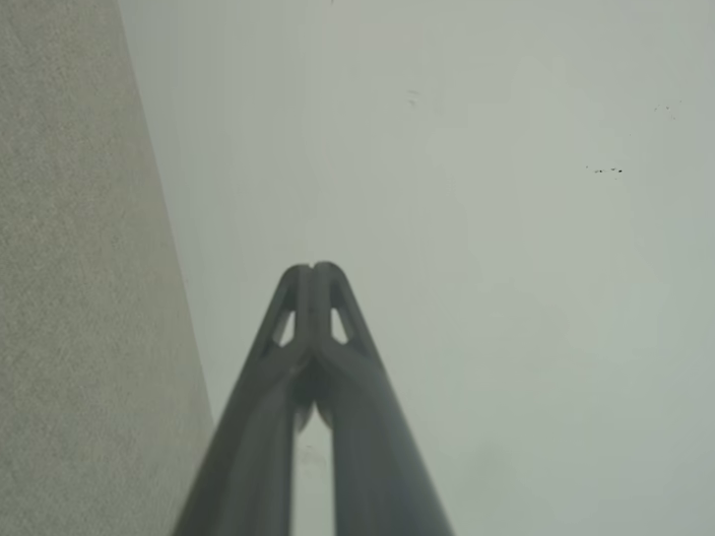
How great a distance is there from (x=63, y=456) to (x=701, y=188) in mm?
671

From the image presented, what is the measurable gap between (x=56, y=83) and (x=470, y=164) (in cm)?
44.6

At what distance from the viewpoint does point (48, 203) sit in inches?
8.76

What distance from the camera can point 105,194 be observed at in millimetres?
277

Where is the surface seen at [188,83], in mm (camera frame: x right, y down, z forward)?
(-187, -204, 531)

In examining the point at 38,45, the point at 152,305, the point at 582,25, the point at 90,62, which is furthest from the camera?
the point at 582,25

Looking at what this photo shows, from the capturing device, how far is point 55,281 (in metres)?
0.229

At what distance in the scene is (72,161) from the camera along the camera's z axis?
24.3 cm

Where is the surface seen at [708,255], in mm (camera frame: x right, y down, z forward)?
(437, -16, 628)

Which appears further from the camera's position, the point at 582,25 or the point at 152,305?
the point at 582,25

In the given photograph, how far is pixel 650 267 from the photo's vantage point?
0.640 meters

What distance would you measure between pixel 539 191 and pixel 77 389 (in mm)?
517

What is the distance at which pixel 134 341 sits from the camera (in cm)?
32.0

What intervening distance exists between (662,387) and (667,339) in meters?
0.086

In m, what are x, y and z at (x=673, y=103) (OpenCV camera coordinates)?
(0.342, -0.179, 0.536)

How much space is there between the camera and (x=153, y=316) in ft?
1.167

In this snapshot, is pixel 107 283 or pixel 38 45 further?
pixel 107 283

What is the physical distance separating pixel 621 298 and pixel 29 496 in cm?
66.7

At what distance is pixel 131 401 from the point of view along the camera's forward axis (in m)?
0.318

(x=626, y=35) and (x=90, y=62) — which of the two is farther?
(x=626, y=35)

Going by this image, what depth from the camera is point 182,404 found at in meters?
0.418

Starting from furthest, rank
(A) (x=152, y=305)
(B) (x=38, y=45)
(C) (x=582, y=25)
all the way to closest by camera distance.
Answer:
(C) (x=582, y=25), (A) (x=152, y=305), (B) (x=38, y=45)

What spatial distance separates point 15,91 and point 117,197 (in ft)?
0.332
